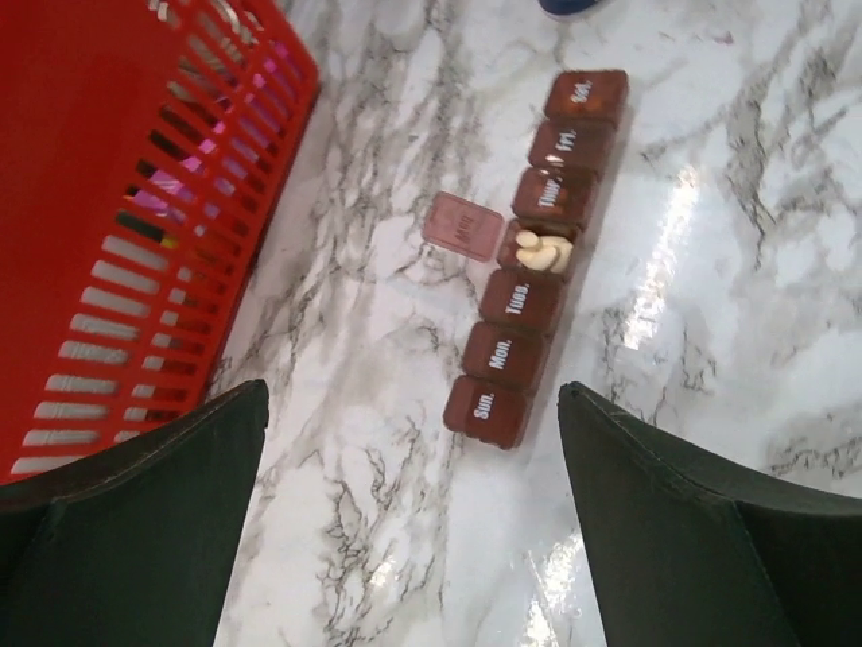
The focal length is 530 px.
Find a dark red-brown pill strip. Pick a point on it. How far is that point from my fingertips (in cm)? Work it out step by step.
Where the fingertips would meet: at (411, 396), depth ≈ 14.9 cm
Dark red-brown pill strip: at (489, 411), depth ≈ 25.3 cm
Ahead = object depth - fingertip depth = 25.3 - 14.9 = 10.4 cm
Right of the fingertips ≈ 3.3 cm
Down from the fingertips ≈ 2.0 cm
Distance = sqrt(ahead^2 + right^2 + down^2) = sqrt(10.4^2 + 3.3^2 + 2.0^2) = 11.1 cm
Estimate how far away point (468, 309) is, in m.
0.298
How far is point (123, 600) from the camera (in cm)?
8.2
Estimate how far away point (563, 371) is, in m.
0.265
